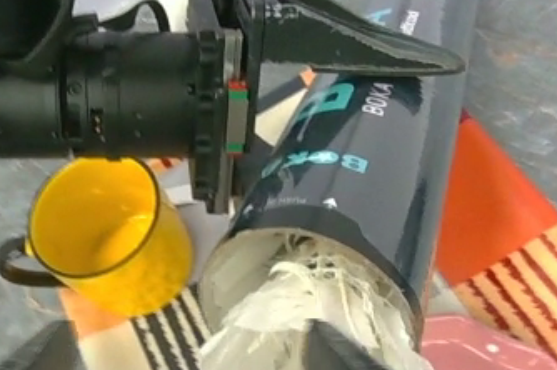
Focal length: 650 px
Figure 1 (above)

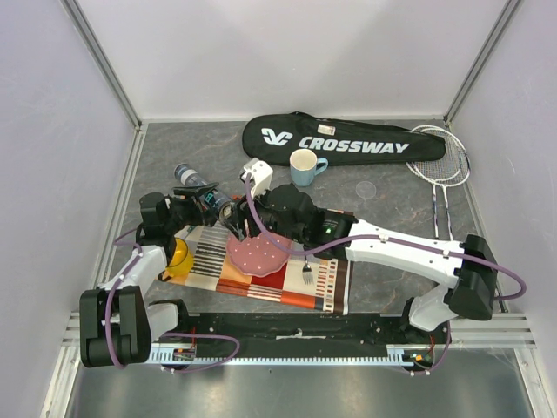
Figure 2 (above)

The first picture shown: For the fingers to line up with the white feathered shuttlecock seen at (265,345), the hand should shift 23 mm to the right.
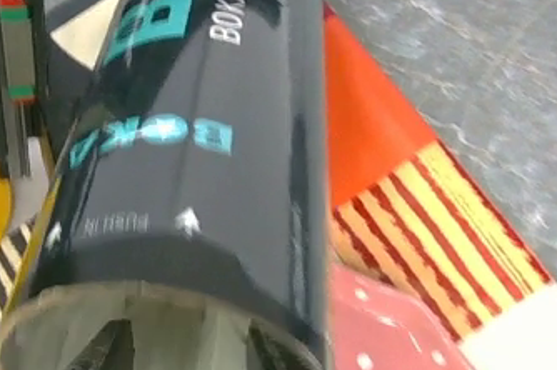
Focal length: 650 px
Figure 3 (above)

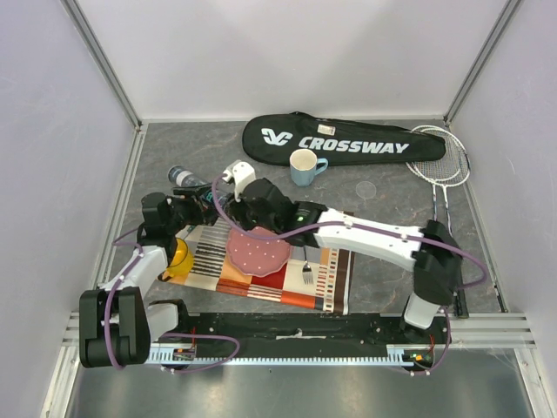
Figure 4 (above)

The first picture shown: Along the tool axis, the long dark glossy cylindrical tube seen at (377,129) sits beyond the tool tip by 96 mm.
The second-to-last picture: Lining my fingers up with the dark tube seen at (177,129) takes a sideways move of 2 mm to the left.
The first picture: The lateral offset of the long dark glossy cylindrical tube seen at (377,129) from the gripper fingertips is 65 mm to the right.
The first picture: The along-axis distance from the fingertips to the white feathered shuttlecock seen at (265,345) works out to 27 mm.
